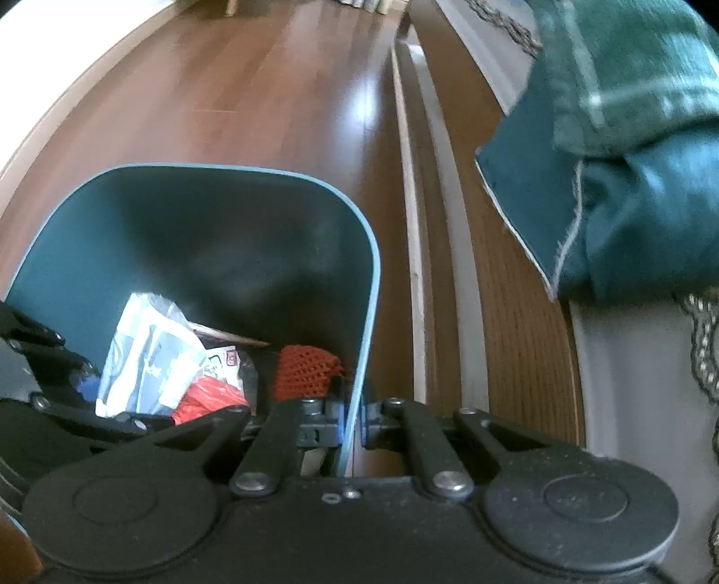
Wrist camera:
- Verify: the point at (x=344, y=119) has smaller depth from the camera than the point at (x=468, y=338). (Y/N)
- N
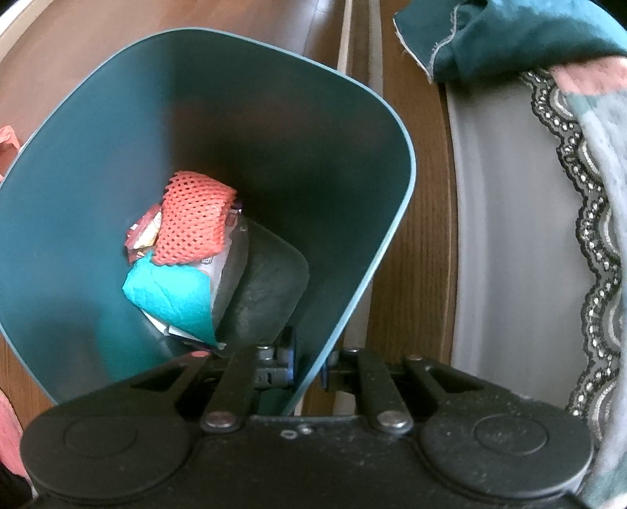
- Verify: the point at (x=550, y=312) has smaller depth from the camera than the point at (x=206, y=469). (Y/N)
- N
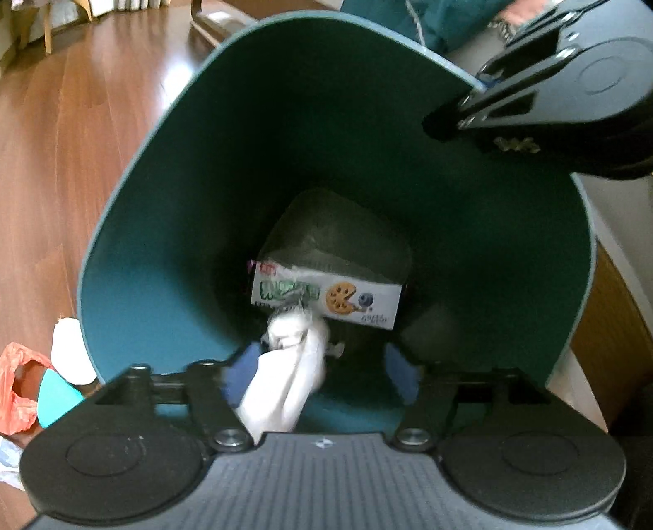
- Verify: the point at (x=268, y=517) has smaller depth from the camera than the point at (x=598, y=274). (Y/N)
- Y
